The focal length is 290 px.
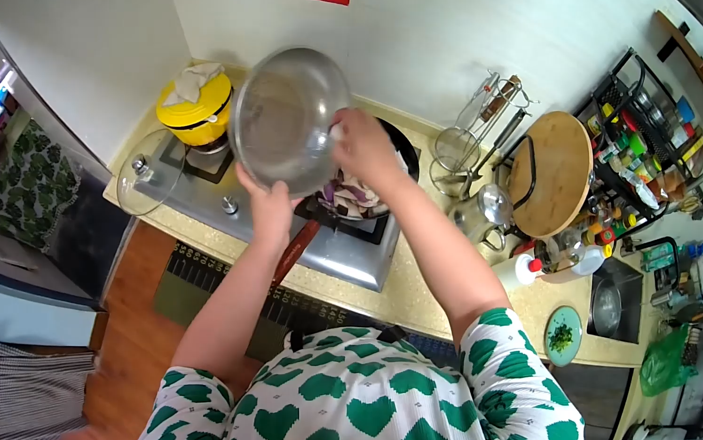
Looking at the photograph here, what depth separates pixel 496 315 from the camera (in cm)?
32.4

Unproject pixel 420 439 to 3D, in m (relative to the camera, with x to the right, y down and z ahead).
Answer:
(0.063, 0.189, 0.192)

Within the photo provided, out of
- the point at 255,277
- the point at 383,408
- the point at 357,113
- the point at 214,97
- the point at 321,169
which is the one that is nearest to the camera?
the point at 383,408

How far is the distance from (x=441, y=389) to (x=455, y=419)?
0.151 ft

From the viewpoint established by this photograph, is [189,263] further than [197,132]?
Yes

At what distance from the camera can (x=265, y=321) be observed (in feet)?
4.72

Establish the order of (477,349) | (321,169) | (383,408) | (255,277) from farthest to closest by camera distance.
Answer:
(321,169), (255,277), (477,349), (383,408)

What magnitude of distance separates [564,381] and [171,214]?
2.36 m

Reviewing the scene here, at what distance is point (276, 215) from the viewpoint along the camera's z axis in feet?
1.31

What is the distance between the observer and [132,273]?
1346mm

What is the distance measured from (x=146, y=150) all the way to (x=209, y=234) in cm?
36.3

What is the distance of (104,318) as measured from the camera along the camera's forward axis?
3.752ft

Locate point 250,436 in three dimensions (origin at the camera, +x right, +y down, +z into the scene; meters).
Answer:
(-0.085, 0.196, 0.196)

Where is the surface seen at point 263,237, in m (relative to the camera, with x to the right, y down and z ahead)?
(-0.120, 0.024, 0.384)

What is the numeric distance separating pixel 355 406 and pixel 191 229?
25.45 inches

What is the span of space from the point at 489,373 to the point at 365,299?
45.3 cm

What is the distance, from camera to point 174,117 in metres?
0.57

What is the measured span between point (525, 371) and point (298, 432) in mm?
229

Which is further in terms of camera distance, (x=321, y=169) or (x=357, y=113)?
(x=321, y=169)

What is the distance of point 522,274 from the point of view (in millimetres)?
612

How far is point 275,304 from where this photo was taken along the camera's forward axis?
144.6cm

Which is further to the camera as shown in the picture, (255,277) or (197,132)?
(197,132)

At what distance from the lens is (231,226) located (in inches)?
28.40
